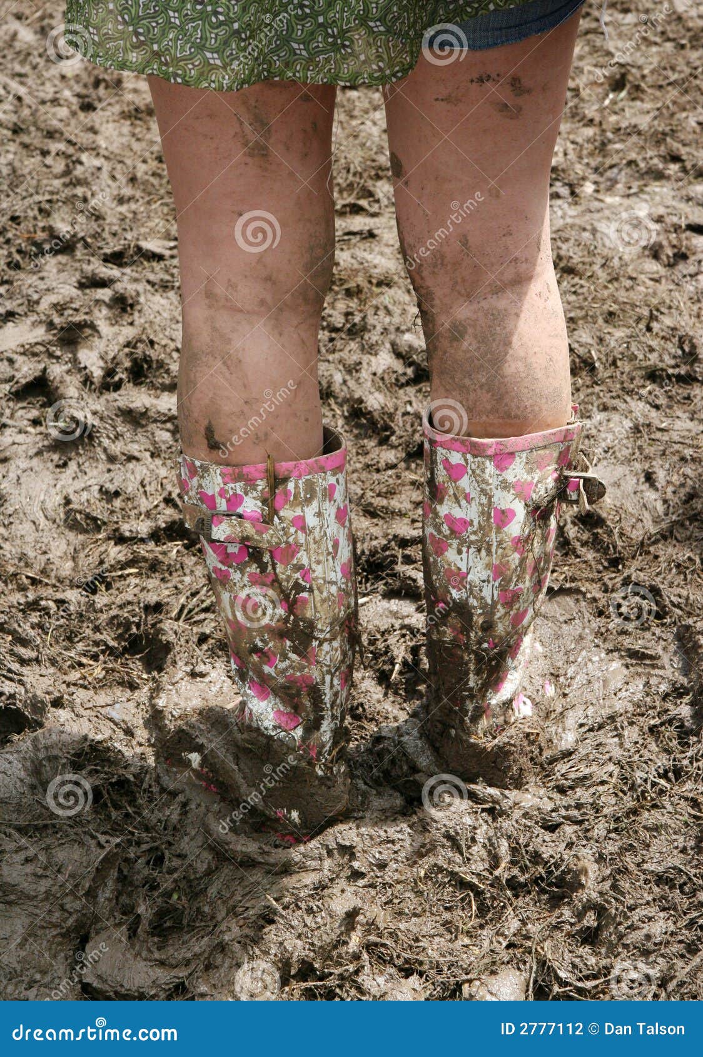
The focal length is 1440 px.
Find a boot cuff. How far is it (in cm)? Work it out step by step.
Pixel: (283, 467)
Edge pixels: (184, 473), (344, 455)
Span in pixels = sqrt((344 - 184)^2 + (473 - 455)^2) = 161 px
True span ≈ 13.4 cm
Depth = focal length * true span / span in pixels = 1440 * 13.4 / 161 = 119.9 cm
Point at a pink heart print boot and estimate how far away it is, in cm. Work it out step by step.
Pixel: (281, 627)
Edge pixels: (269, 459), (297, 836)
Span in pixels = sqrt((297 - 269)^2 + (836 - 459)^2) = 378 px
True span ≈ 32.4 cm
Depth = focal length * true span / span in pixels = 1440 * 32.4 / 378 = 123.4 cm
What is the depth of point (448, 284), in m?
1.191
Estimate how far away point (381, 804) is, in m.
1.354
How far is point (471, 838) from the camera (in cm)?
129.7
